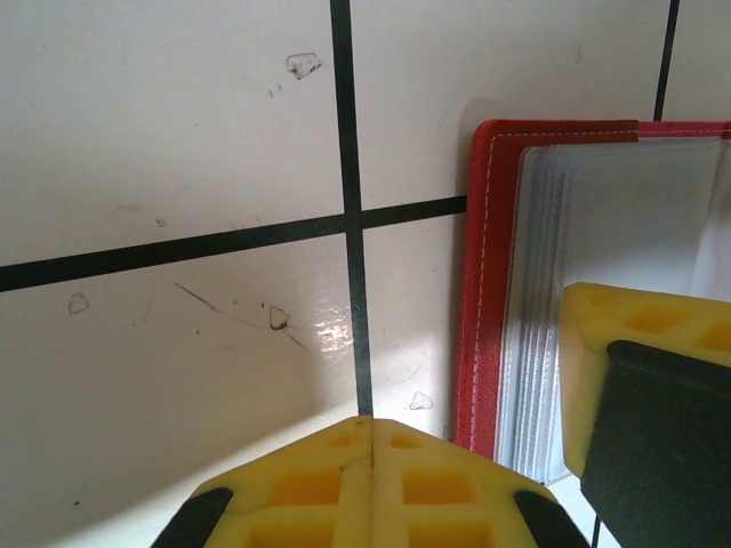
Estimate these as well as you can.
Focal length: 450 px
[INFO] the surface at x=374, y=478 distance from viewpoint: 67 millimeters
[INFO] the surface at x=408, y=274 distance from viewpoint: 104 millimeters
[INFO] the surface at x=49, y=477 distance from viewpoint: 80 millimeters
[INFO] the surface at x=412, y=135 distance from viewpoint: 95 millimeters
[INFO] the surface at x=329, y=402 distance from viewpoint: 103 millimeters
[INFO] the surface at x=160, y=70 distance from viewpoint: 71 millimeters
